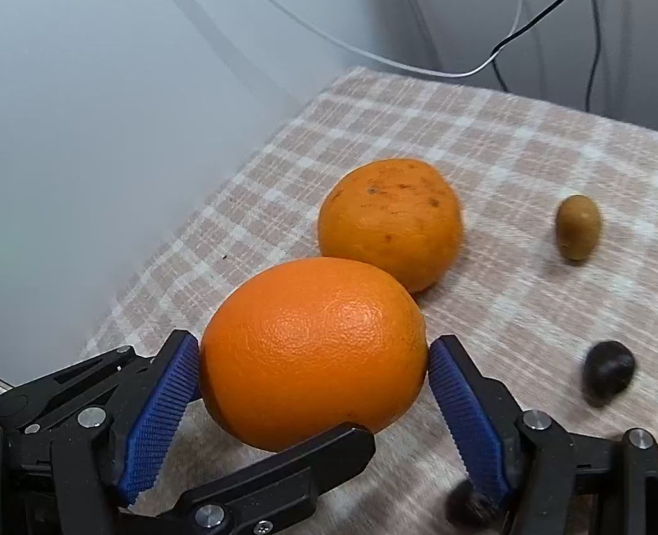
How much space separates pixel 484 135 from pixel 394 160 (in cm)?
9.8

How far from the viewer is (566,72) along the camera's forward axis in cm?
34.0

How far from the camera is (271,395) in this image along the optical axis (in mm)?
101

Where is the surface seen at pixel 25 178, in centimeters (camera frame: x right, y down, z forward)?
(-23.1, -6.4, 23.1)

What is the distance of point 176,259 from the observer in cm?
30.7

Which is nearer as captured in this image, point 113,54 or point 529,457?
point 529,457

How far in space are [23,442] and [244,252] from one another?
0.22m

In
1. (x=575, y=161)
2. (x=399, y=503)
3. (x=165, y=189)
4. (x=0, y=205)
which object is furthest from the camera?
(x=165, y=189)

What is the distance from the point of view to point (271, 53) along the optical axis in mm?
326

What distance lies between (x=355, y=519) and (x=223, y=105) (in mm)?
323

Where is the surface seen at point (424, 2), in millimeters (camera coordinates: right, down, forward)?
(122, -322, 398)

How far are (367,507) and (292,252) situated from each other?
0.16 meters

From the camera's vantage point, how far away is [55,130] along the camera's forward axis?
233 millimetres

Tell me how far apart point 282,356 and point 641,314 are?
162mm

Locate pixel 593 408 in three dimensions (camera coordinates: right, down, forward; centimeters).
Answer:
(11.2, 6.1, 13.2)

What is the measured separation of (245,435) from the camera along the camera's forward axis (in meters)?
0.11

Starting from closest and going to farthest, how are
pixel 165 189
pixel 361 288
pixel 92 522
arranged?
1. pixel 92 522
2. pixel 361 288
3. pixel 165 189

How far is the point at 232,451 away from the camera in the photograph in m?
0.19

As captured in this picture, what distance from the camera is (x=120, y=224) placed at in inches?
11.82

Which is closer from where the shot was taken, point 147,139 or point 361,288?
point 361,288

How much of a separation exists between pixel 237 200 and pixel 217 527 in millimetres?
277

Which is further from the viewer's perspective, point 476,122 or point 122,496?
point 476,122

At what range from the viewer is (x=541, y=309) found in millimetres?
167
